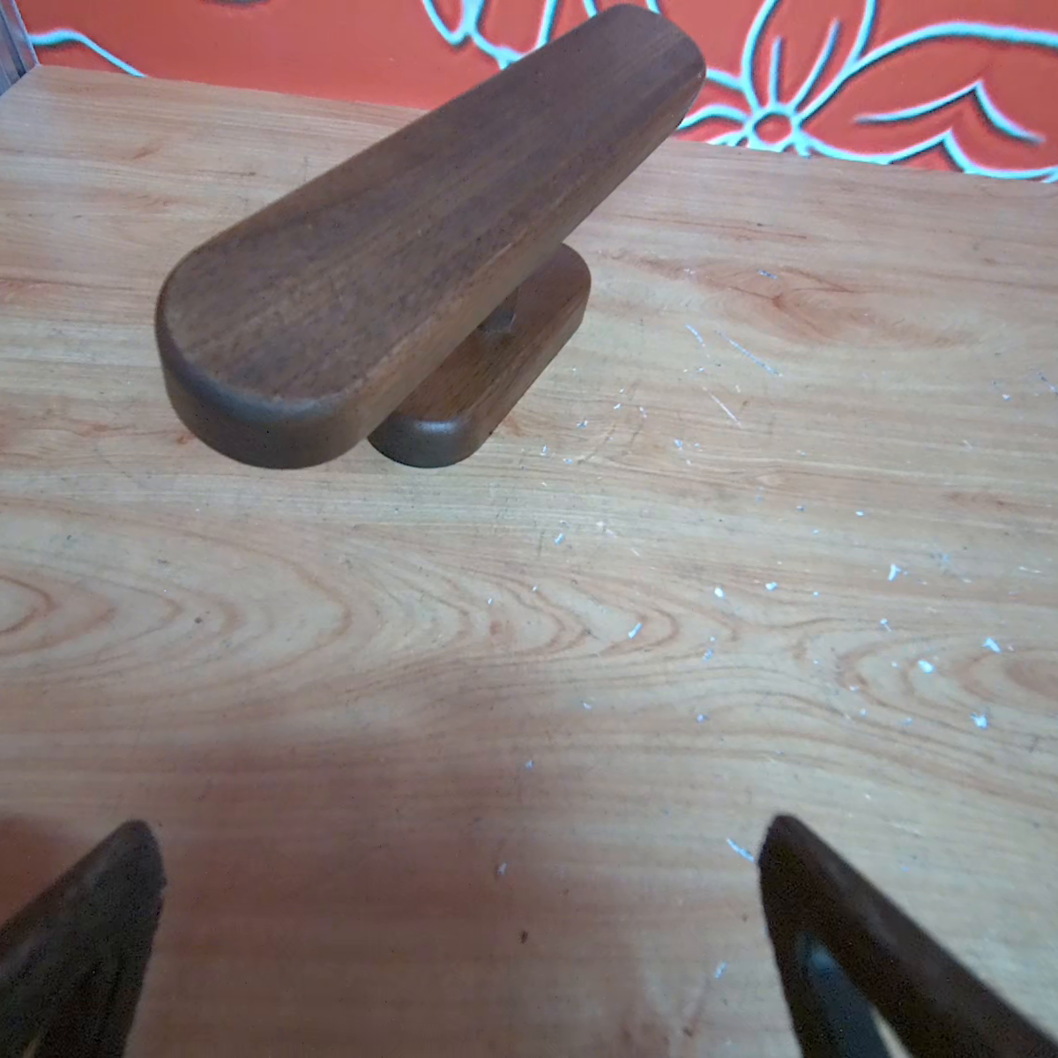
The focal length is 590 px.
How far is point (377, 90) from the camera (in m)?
0.367
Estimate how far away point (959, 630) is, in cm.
18.7
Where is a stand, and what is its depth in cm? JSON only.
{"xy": [403, 248], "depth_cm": 14.3}
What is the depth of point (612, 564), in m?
0.192
